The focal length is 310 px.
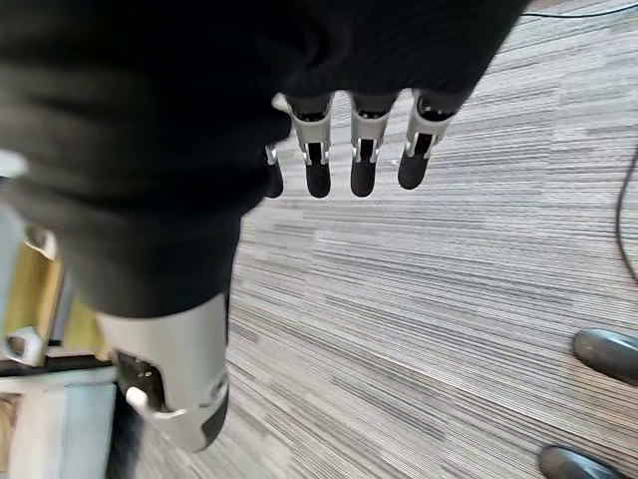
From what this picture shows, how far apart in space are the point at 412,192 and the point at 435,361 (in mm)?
340

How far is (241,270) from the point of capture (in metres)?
0.973

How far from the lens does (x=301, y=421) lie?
2.485ft

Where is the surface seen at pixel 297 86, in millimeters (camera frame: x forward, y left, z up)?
(62, 1, 33)

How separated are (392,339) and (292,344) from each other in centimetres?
27.1

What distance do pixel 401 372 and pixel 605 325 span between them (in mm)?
323

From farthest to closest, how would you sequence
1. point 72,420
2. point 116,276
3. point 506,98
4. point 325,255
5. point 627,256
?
1. point 72,420
2. point 325,255
3. point 506,98
4. point 627,256
5. point 116,276

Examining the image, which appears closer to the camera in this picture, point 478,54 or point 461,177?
point 478,54

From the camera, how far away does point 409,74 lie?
0.063 meters

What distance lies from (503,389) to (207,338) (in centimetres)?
59.5

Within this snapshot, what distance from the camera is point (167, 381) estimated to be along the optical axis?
6.4cm

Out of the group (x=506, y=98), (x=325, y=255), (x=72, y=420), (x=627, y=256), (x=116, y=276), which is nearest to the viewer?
(x=116, y=276)

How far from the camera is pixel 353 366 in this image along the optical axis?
69.2 centimetres

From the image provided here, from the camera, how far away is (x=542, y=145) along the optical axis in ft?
1.773

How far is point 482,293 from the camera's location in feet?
1.811

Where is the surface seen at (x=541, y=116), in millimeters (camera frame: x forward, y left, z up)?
(540, -408, 235)

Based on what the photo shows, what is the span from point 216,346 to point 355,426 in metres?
0.703

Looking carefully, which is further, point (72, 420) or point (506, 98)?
point (72, 420)

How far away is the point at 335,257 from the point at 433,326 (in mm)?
271

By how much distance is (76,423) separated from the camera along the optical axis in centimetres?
118.5

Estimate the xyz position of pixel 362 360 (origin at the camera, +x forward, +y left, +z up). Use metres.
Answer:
(0.681, -0.127, -0.230)

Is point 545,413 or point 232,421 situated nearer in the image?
point 545,413

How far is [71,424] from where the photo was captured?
1.169 m
